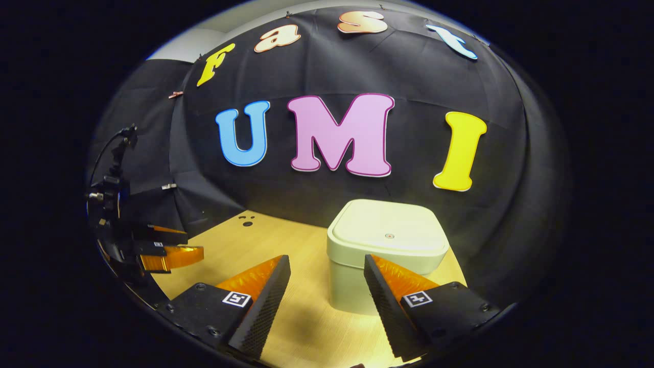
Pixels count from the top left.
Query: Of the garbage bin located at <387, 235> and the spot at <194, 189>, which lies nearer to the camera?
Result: garbage bin located at <387, 235>
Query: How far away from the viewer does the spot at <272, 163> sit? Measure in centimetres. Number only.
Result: 61.3
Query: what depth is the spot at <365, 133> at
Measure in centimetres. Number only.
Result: 45.3
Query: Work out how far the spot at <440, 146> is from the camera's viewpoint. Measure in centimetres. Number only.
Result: 39.0
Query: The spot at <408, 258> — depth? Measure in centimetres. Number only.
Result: 18.8
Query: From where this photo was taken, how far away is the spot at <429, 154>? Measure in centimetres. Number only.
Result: 41.6
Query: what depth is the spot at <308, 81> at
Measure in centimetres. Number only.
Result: 42.9
